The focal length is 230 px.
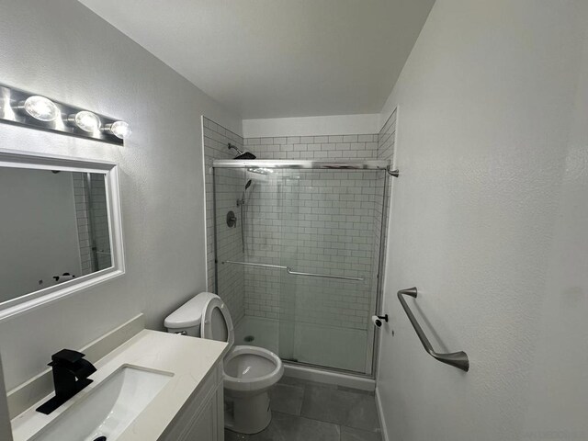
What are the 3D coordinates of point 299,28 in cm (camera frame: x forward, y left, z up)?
(120, -3, 99)

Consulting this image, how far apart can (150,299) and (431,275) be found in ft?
5.21

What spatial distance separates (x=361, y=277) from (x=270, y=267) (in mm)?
972

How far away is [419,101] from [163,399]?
1.79m

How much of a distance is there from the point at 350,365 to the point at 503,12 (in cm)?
253

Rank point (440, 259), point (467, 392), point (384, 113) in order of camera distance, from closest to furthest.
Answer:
1. point (467, 392)
2. point (440, 259)
3. point (384, 113)

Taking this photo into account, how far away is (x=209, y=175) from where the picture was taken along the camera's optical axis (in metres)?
2.11

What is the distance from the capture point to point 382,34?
1224 millimetres

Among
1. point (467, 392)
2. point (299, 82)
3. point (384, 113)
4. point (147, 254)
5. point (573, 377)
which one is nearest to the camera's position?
point (573, 377)

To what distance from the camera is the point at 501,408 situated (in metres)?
0.53

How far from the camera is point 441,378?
2.66 feet

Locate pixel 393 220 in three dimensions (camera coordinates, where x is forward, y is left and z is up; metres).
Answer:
(1.68, -0.72, 0.00)

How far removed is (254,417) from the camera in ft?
5.59

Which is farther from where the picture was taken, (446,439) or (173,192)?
(173,192)

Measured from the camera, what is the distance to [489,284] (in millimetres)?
586

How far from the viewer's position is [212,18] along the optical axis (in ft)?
3.73

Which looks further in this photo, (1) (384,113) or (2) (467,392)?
(1) (384,113)

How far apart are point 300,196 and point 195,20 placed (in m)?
1.61

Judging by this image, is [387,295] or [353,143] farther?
[353,143]

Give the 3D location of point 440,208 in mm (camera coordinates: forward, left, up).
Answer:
(890, -561, 47)

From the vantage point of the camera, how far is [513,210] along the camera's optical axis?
516mm

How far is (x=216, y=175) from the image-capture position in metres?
2.20

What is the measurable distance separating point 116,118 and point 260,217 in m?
1.64
